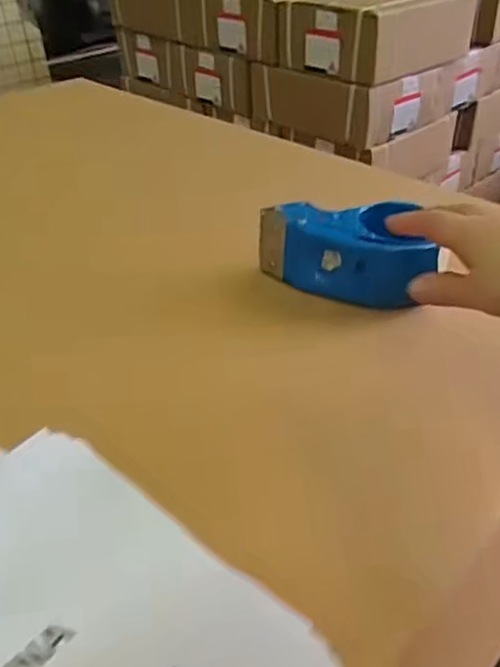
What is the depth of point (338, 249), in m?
0.49
